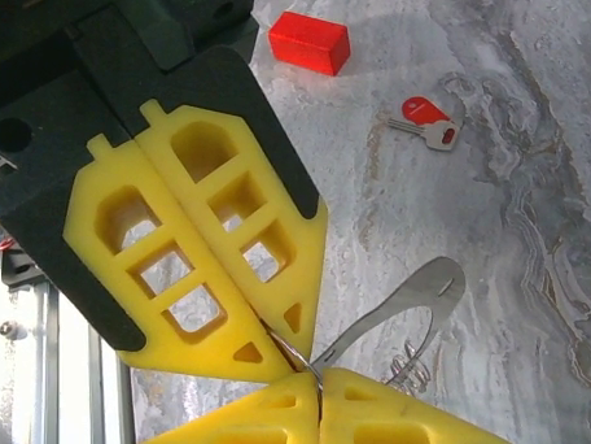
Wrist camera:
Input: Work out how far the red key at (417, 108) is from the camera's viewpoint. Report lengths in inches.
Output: ~15.0 inches
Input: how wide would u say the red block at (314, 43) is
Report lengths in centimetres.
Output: ~3.8 centimetres
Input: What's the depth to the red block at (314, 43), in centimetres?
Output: ~39.4 centimetres
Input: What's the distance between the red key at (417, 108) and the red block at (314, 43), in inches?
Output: ~3.8 inches
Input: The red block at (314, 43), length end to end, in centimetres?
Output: ~6.7 centimetres
